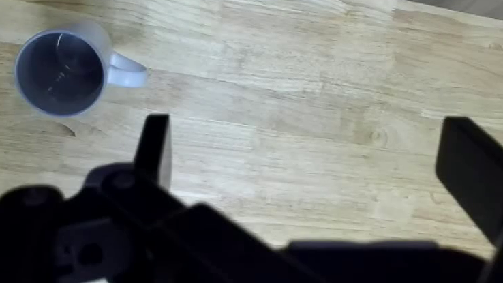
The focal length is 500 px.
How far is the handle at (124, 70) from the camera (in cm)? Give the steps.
Physical size ≈ 3.7 cm
Opposite edges: (110, 68), (146, 74)
Size in pixels = sqrt((146 - 110)^2 + (74 - 68)^2) = 36 px
Distance from the camera = focal length * physical size / size in pixels = 500 * 3.7 / 36 = 51.4 cm
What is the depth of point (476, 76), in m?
0.635
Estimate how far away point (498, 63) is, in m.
0.632
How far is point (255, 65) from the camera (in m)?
0.608
